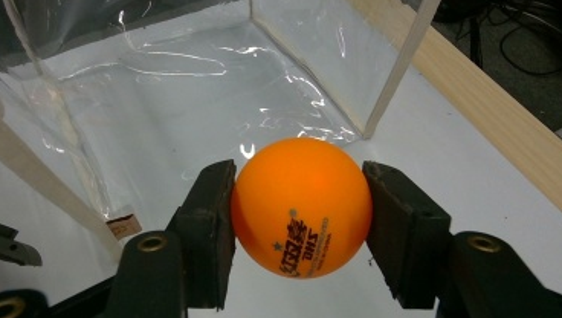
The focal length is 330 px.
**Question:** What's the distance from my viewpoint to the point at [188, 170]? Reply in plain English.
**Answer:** 29.2cm.

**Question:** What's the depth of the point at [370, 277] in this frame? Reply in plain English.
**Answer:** Its depth is about 25.9cm.

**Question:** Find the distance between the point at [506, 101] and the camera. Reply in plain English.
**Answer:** The point at [506, 101] sits about 39.6cm away.

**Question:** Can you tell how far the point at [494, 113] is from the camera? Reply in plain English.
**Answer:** It's roughly 38.4cm from the lens.

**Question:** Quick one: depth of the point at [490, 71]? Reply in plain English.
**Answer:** About 131.8cm from the camera.

